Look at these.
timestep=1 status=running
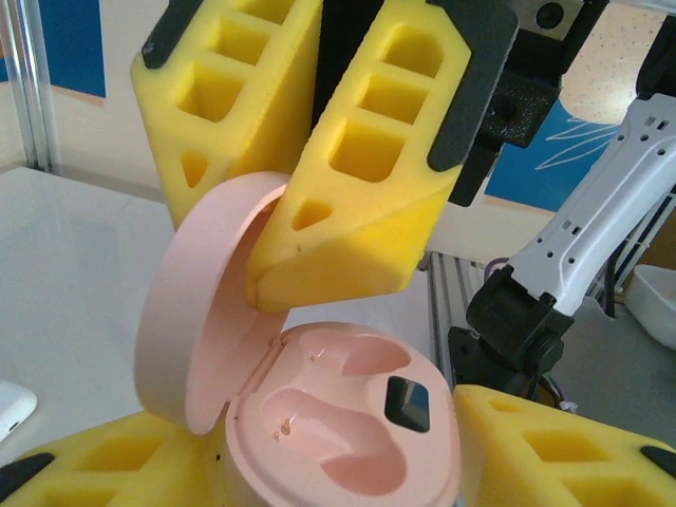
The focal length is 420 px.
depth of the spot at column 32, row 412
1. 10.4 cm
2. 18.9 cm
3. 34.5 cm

3

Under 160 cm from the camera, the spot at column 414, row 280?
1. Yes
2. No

1

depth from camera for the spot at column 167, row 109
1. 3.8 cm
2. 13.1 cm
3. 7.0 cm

3

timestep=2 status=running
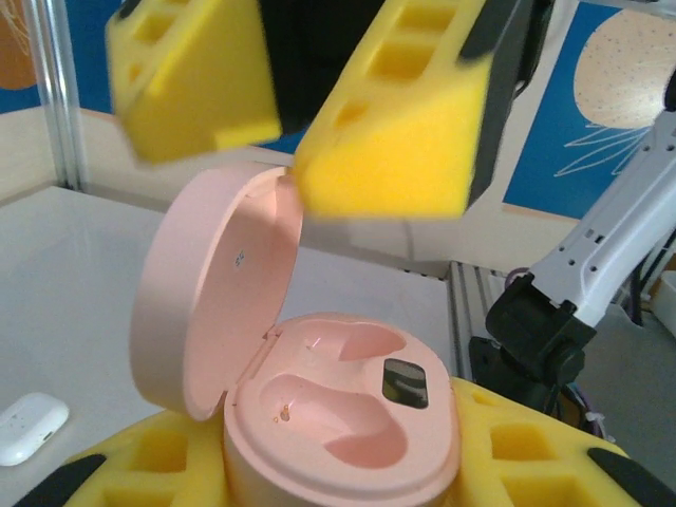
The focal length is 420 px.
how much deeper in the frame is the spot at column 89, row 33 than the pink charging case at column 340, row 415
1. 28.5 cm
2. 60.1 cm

2

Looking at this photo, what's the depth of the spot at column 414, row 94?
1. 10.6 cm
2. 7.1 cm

2

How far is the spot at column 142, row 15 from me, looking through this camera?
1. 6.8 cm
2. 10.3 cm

2

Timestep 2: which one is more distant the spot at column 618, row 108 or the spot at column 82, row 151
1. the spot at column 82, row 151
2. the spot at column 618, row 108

1

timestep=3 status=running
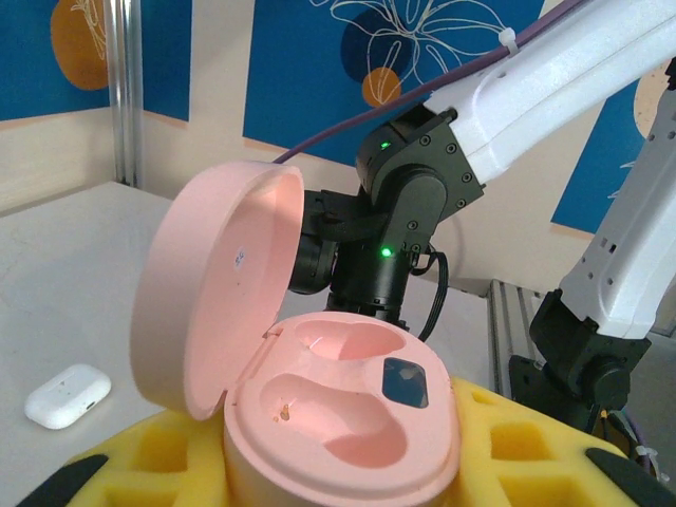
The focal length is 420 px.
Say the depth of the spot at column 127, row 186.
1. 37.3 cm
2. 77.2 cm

2

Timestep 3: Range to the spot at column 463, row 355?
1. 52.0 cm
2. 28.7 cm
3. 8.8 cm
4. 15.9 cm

1

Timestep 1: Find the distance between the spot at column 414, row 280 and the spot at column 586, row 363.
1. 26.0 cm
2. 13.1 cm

1

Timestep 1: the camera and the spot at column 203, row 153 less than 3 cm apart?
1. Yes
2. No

2

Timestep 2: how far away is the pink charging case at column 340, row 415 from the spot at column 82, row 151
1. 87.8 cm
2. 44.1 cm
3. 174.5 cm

1

